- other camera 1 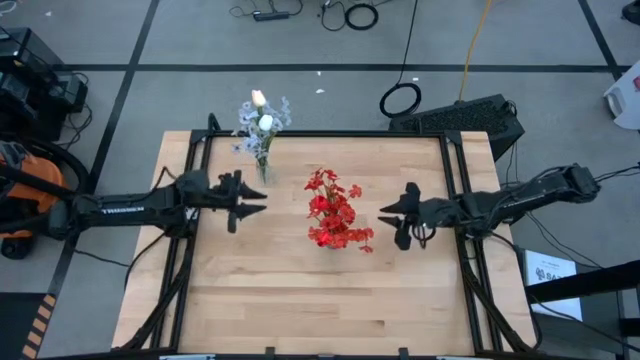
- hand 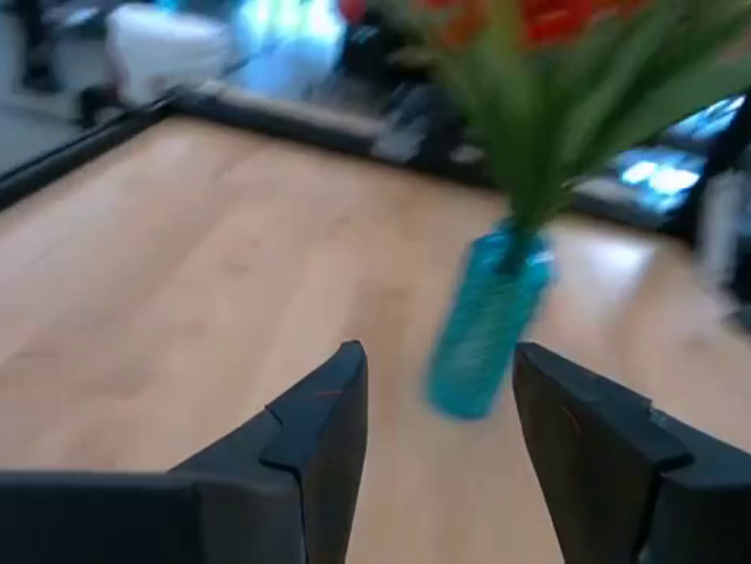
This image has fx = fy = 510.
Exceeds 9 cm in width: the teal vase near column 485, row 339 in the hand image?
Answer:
No.
